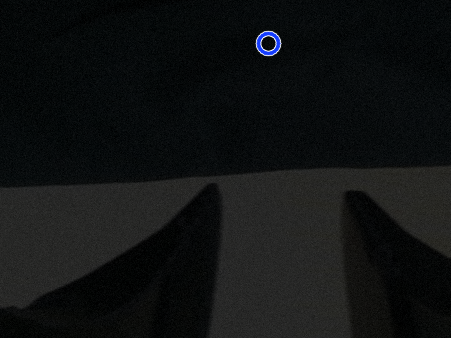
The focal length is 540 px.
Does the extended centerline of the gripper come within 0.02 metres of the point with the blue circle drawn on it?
Yes.
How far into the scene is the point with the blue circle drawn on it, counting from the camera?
Close to 0.179 metres.
